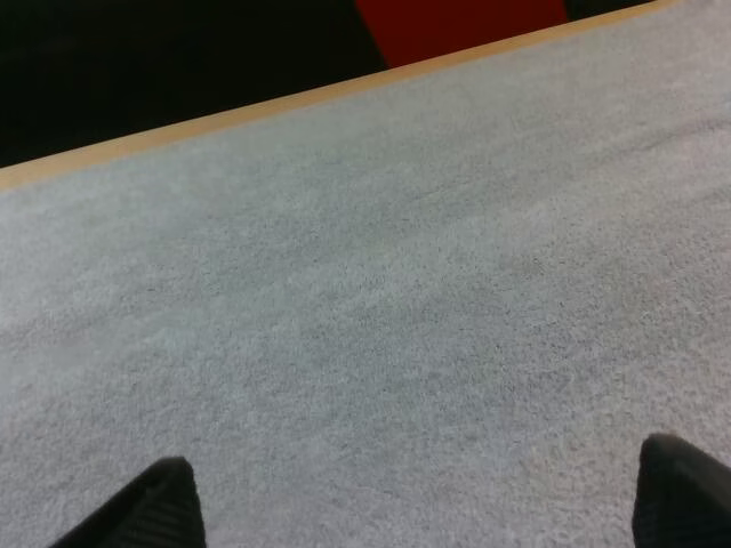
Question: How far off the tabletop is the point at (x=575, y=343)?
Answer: around 0.0 in

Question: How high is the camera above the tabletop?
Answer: around 12.8 in

